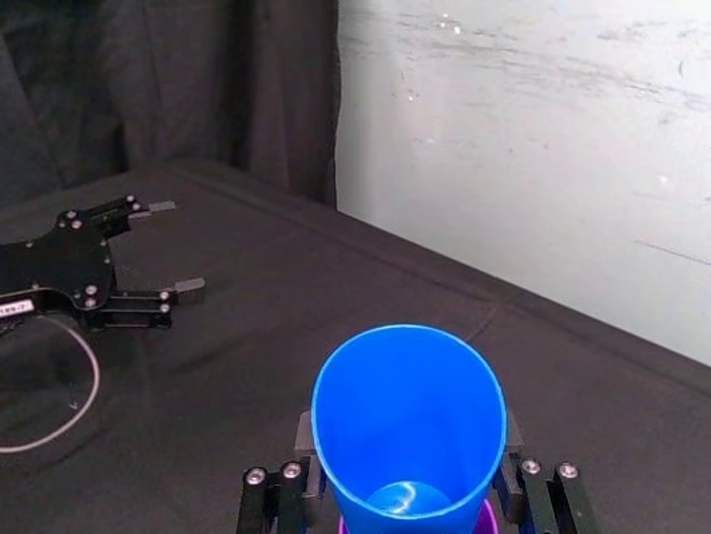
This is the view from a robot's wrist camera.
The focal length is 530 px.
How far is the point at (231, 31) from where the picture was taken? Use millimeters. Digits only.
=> 779
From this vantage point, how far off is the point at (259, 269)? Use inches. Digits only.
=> 21.7
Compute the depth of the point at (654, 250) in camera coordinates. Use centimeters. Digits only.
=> 65.7
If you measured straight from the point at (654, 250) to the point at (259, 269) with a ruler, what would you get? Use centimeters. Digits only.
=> 49.3
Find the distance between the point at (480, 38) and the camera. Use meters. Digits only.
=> 0.720
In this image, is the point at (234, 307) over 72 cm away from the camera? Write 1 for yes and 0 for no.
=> 0
